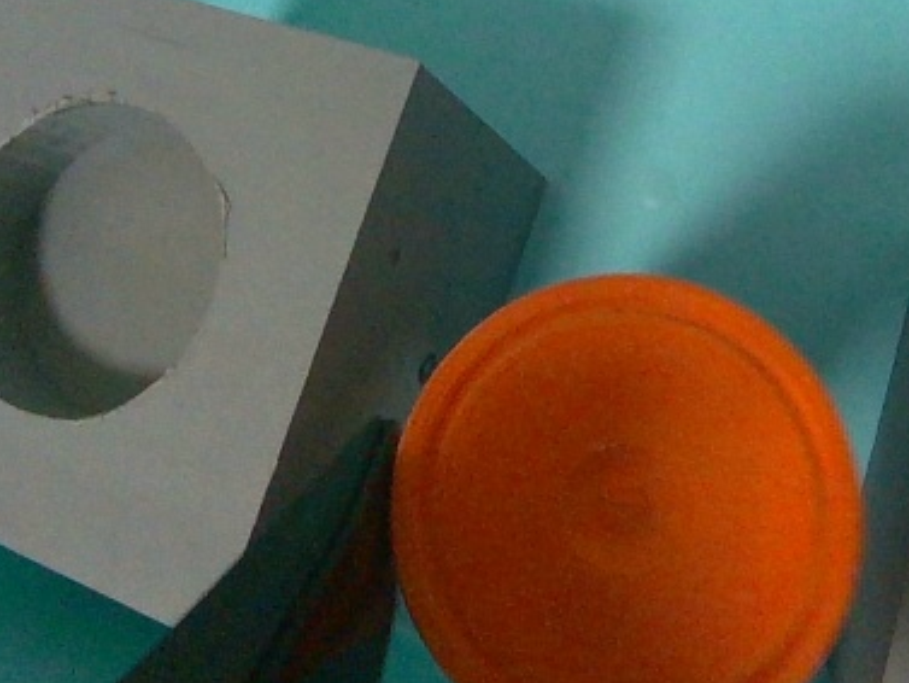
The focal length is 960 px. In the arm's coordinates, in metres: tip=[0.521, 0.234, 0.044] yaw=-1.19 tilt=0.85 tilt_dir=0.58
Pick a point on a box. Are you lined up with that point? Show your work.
Box: at (177, 240)
Going straight down, the gripper lands at: (636, 429)
Offset right in the image ≈ -0.083 m
Offset up in the image ≈ 0.034 m
Image right, in the arm's axes = (cos(yaw), sin(yaw)) = (cos(-1.19), sin(-1.19)) = (0.372, -0.928)
Image up, in the arm's axes = (-sin(yaw), cos(yaw)) = (0.928, 0.372)
Move = offset right * image right + offset up * image up = -0.083 * (0.372, -0.928) + 0.034 * (0.928, 0.372) = (0.001, 0.090) m
Target = tip + move = (0.521, 0.234) + (0.001, 0.090) = (0.522, 0.324) m
Length of the move = sqrt(0.001^2 + 0.090^2) = 0.090 m
Lined up (within 0.02 m)? 0.090 >= 0.02, so no
